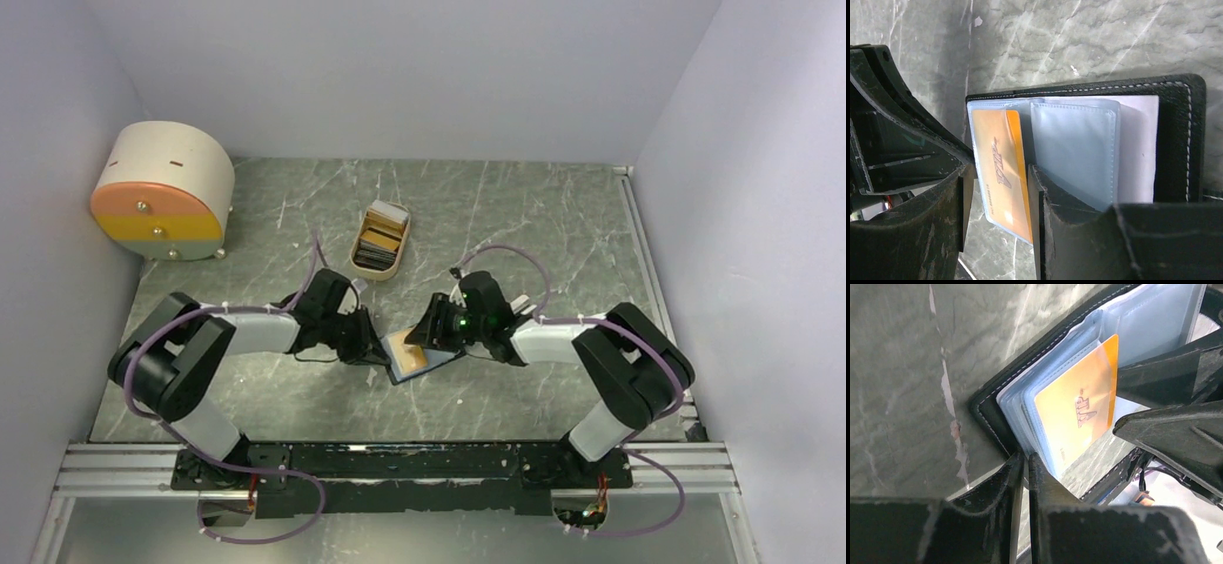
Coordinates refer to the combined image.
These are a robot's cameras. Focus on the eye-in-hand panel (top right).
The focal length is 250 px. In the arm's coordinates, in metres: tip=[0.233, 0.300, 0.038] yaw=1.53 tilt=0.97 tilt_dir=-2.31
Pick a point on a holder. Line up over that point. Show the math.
Holder: pixel (1178, 146)
Spot straight below the gripper: (1014, 165)
Offset right in the image ≈ 0.081 m
Offset up in the image ≈ 0.031 m
Image right, in the arm's axes = (cos(yaw), sin(yaw)) = (cos(1.53), sin(1.53)) = (0.041, 0.999)
Image up, in the arm's axes = (-sin(yaw), cos(yaw)) = (-0.999, 0.041)
Move = offset right · image right + offset up · image up = 0.081 · (0.041, 0.999) + 0.031 · (-0.999, 0.041) = (-0.028, 0.082) m
Goal = tip + move = (0.233, 0.300) + (-0.028, 0.082) = (0.205, 0.382) m
Distance to move = √((-0.028)² + 0.082²) = 0.087 m
Lined up already (within 0.02 m)? 0.087 ≥ 0.02, so no
